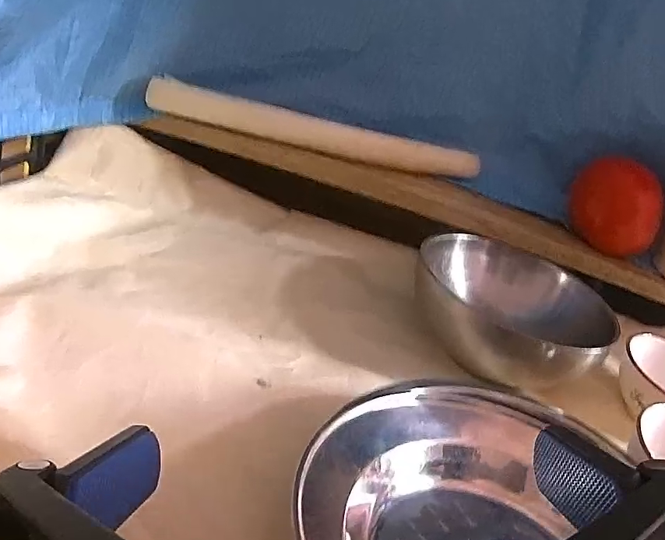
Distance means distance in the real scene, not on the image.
Prompt: What distance is there between the spot at pixel (547, 278) and the spot at pixel (89, 44)? Tell me briefly.
Response: Roughly 330 millimeters.

Prompt: Between the spot at pixel (393, 100) and the spot at pixel (198, 313), how far is it? Tell me briefly.
Response: roughly 221 millimeters

Prompt: camera to the spot at pixel (533, 48) distance pls
Tell me briefly.
Response: Estimated at 384 millimeters.

Prompt: closer one? the spot at pixel (547, 278) / the spot at pixel (198, 313)
Answer in a sentence.
Response: The spot at pixel (198, 313) is nearer the lens.

Prompt: The spot at pixel (393, 100) vs the spot at pixel (89, 44): is the first one nearer the camera? Yes or no?
Response: No

